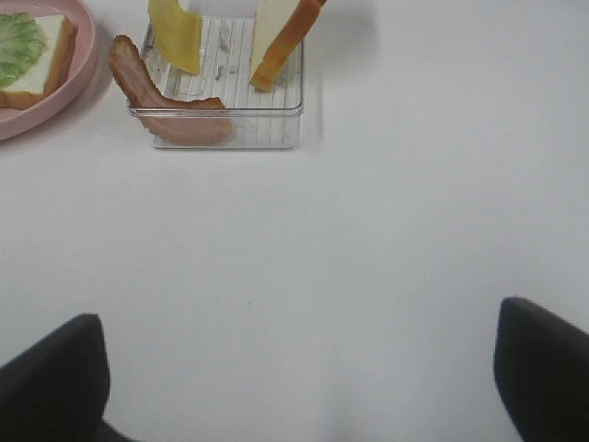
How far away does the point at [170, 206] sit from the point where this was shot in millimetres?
399
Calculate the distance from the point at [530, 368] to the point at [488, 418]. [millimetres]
237
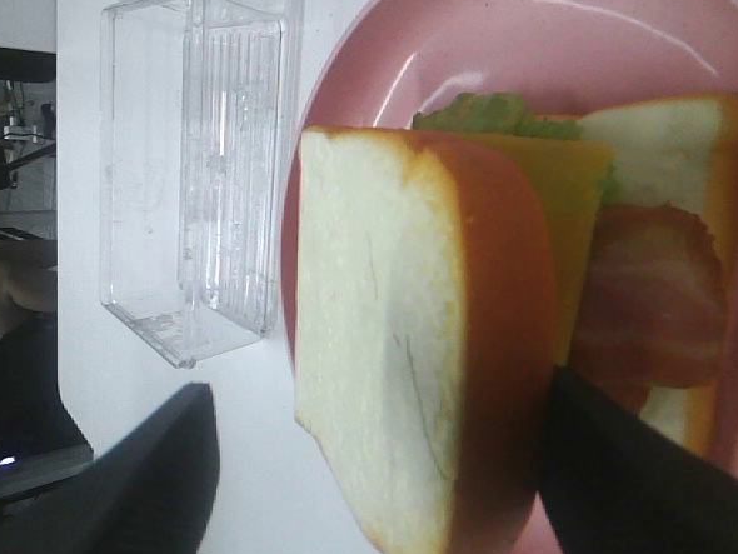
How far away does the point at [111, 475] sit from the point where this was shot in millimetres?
85
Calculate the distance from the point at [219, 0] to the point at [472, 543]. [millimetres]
266
